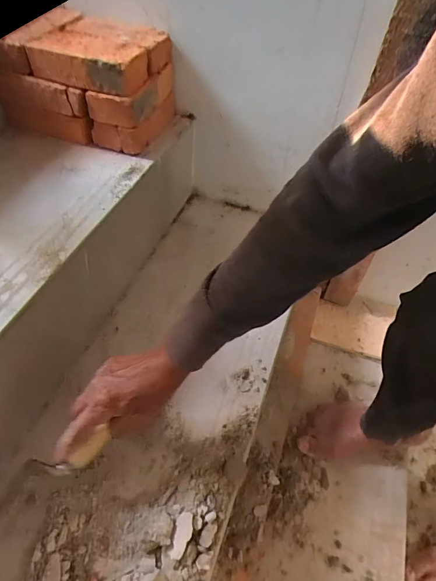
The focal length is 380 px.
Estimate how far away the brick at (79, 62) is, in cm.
57.5
